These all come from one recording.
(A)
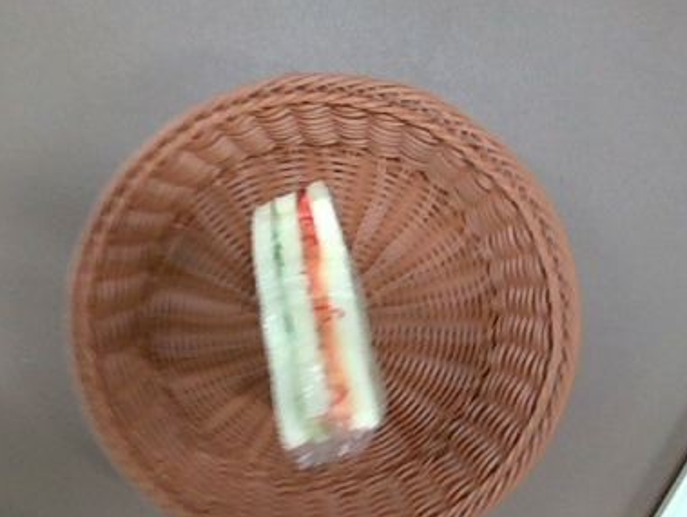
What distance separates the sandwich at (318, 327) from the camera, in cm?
About 35.4cm

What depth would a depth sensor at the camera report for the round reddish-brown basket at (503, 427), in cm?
About 42.6cm

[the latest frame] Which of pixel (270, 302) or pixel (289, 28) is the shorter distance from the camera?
Pixel (270, 302)

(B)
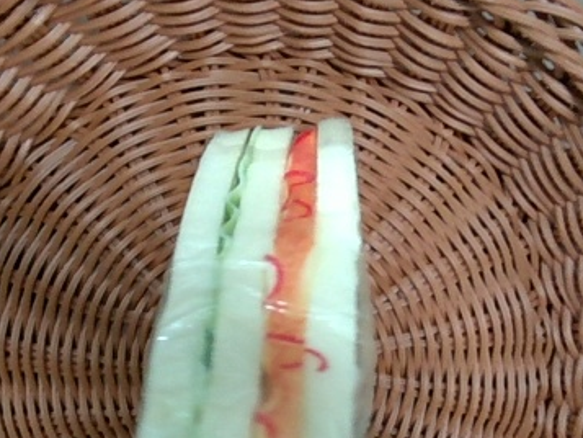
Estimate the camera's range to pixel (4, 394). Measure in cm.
About 22.8cm

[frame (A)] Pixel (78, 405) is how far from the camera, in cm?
About 46.2cm

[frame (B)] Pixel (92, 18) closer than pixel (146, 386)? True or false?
False

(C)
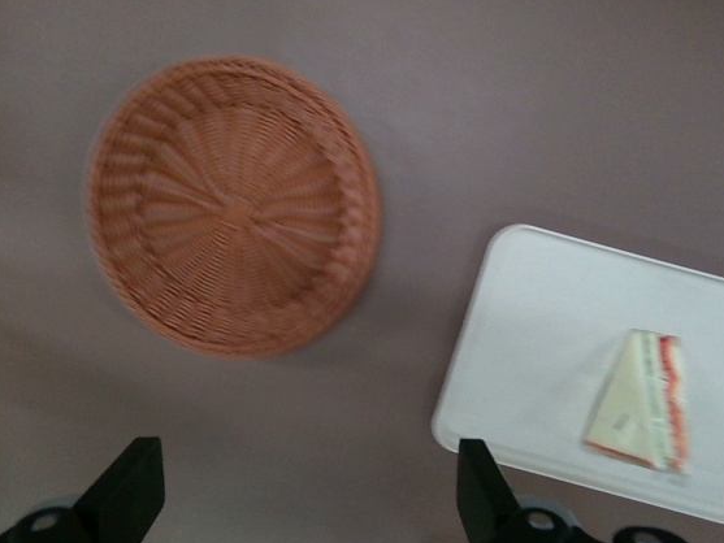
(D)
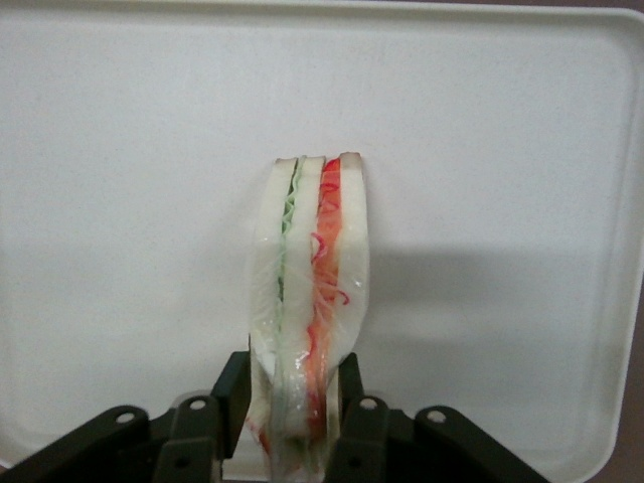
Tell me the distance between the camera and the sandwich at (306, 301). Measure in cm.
About 14.8cm

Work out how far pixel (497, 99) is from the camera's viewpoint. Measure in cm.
About 20.6cm

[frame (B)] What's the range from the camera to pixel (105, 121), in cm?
About 22.7cm

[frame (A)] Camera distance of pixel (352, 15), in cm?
About 42.7cm

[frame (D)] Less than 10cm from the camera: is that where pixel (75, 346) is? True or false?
False

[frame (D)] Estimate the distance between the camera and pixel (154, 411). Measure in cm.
About 23.7cm

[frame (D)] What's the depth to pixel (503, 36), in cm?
About 20.1cm

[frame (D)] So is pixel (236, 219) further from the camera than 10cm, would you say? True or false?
True

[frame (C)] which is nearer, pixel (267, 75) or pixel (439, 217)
Pixel (267, 75)

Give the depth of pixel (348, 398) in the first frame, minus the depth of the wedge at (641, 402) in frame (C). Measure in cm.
-21.7cm

